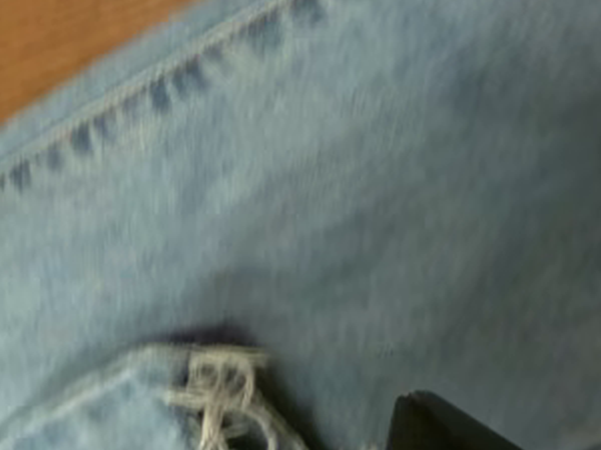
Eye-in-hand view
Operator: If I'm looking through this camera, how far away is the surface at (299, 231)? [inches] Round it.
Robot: 7 inches
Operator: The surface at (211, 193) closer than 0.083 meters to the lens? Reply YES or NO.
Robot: NO
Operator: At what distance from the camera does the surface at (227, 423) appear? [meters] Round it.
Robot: 0.19 meters
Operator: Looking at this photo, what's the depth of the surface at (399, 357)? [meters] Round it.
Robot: 0.17 meters
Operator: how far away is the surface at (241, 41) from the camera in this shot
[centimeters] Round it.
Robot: 17 centimeters
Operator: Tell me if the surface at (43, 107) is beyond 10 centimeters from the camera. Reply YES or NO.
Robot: YES
